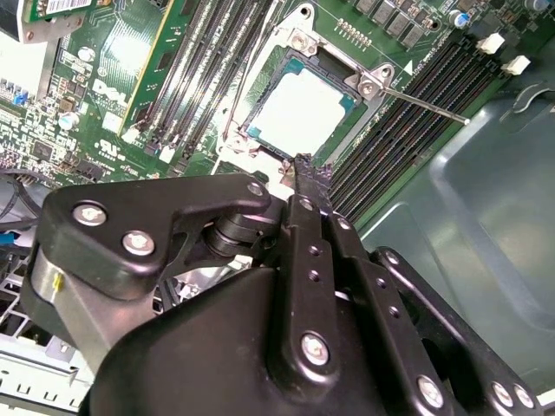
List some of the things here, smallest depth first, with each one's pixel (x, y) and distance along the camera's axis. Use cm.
- green motherboard: [144, 88]; 17.7 cm
- black memory slot: [226, 39]; 18.5 cm
- black memory slot: [238, 57]; 19.1 cm
- black memory slot: [419, 87]; 19.7 cm
- black memory slot: [444, 92]; 19.8 cm
- black memory slot: [178, 95]; 20.2 cm
- black memory slot: [156, 106]; 20.4 cm
- black memory slot: [434, 125]; 21.0 cm
- black memory slot: [401, 125]; 21.2 cm

